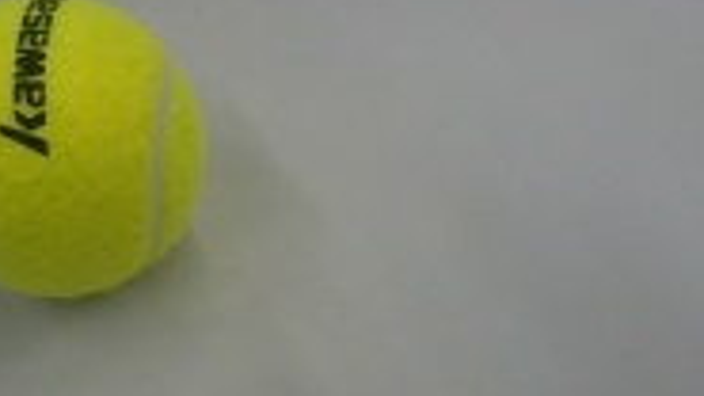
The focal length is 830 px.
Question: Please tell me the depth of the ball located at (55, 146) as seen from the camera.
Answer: Approximately 16 cm.

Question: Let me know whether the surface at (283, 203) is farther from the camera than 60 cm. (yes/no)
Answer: No.

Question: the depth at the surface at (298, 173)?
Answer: Approximately 23 cm.

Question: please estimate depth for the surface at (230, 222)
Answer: Approximately 22 cm.

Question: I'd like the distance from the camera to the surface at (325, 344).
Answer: Approximately 20 cm.

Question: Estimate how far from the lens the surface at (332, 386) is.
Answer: Approximately 19 cm.

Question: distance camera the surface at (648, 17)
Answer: Approximately 29 cm.

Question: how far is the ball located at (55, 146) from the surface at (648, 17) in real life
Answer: Approximately 21 cm.

